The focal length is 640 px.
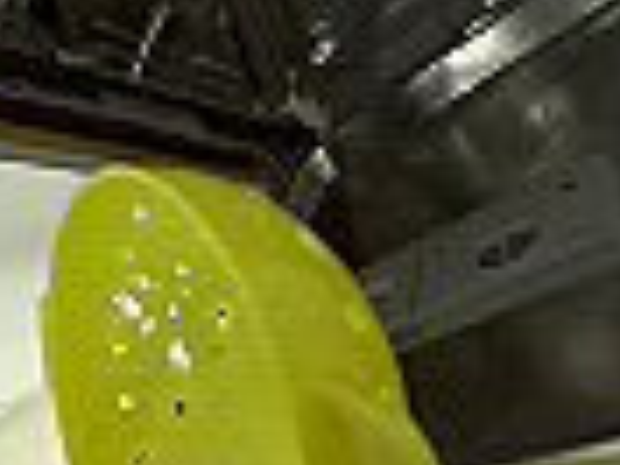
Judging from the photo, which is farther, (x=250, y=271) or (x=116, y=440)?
(x=116, y=440)

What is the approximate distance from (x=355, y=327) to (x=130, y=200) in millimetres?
83

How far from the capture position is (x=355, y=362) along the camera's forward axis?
0.451 feet

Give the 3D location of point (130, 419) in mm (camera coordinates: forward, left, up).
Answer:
(205, 59, -62)

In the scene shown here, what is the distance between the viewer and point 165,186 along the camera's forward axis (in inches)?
6.16

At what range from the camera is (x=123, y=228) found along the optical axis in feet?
0.653

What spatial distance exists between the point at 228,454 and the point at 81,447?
0.047 m

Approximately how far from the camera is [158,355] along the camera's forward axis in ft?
0.693

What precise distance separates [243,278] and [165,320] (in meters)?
0.091

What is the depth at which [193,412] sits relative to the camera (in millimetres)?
206

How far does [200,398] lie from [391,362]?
0.278 ft

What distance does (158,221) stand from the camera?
19.5cm

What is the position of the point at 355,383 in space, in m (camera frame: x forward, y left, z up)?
(0.132, -0.009, -0.032)

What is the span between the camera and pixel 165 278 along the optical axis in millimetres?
208

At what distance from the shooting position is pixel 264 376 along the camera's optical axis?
200 mm

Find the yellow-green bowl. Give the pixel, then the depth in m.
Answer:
(200, 369), 0.208 m

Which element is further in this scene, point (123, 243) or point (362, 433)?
point (123, 243)
